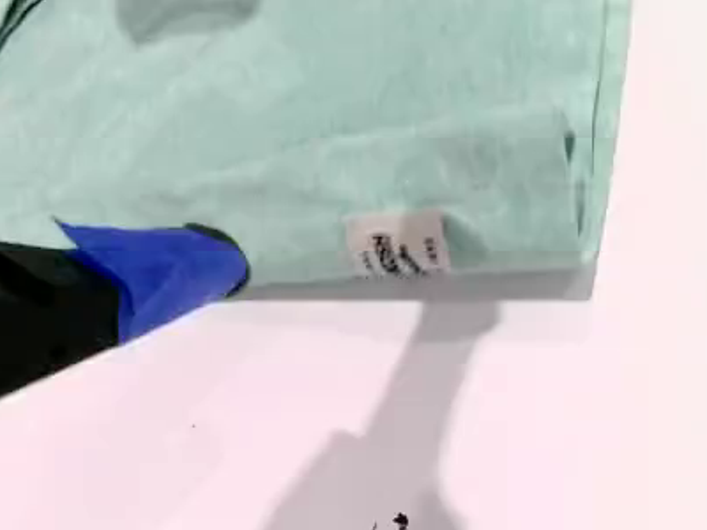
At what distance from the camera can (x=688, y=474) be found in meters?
0.126

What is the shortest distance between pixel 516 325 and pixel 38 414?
13.4 cm

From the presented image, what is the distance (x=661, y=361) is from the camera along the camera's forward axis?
134 millimetres

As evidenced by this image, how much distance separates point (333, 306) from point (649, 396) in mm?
69

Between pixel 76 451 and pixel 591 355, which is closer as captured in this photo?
pixel 591 355

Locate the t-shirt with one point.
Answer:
(423, 80)

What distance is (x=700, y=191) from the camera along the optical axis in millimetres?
143

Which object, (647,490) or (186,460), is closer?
(647,490)

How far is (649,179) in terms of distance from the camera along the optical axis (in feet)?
0.485

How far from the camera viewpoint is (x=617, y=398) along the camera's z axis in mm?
135

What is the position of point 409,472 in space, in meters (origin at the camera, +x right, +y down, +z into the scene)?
(0.011, 0.045, 0.148)

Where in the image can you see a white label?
[398,248]

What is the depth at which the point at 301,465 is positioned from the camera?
160mm

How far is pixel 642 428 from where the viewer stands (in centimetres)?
13.2

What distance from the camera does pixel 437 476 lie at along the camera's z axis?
0.145 metres

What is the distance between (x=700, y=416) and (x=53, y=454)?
0.154 meters

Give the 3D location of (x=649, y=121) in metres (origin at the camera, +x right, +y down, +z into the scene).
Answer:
(0.057, -0.030, 0.152)

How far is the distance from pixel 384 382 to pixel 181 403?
0.055 m
